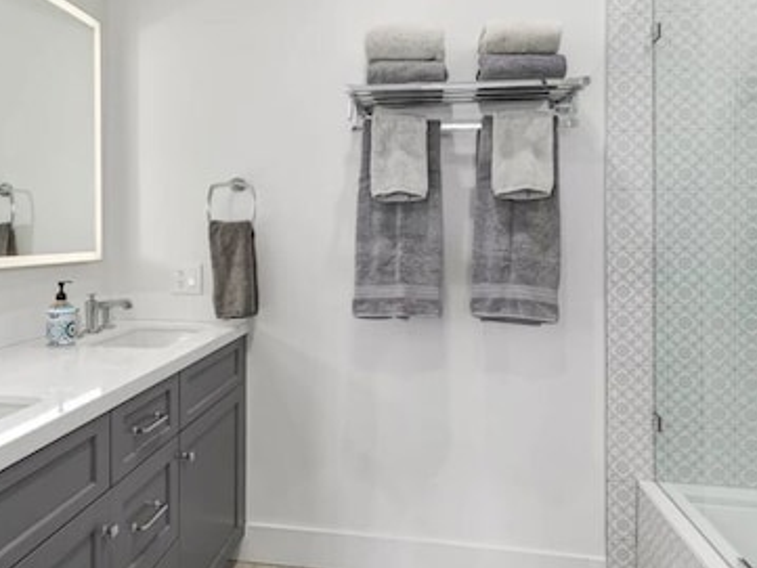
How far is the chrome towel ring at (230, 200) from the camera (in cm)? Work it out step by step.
Opposite edges: (205, 200), (258, 201)
Actual size ≈ 19.5 cm
Size in the image = √((258 − 205)² + (201 − 200)²) = 53 px
Focal length ≈ 700 px
Depth = focal length × actual size / size in the image = 700 × 19.5 / 53 = 257.5 cm
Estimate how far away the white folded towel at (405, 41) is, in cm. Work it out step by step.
Opposite edges: (364, 43), (444, 43)
Actual size ≈ 26.4 cm
Size in the image = 444 − 364 = 80 px
Depth = focal length × actual size / size in the image = 700 × 26.4 / 80 = 231.0 cm
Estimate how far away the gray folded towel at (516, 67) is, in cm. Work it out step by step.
Opposite edges: (477, 67), (567, 67)
Actual size ≈ 28.0 cm
Size in the image = 567 − 477 = 90 px
Depth = focal length × actual size / size in the image = 700 × 28.0 / 90 = 217.8 cm
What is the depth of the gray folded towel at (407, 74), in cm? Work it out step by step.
Opposite edges: (365, 73), (447, 73)
Actual size ≈ 26.7 cm
Size in the image = 447 − 365 = 82 px
Depth = focal length × actual size / size in the image = 700 × 26.7 / 82 = 227.9 cm
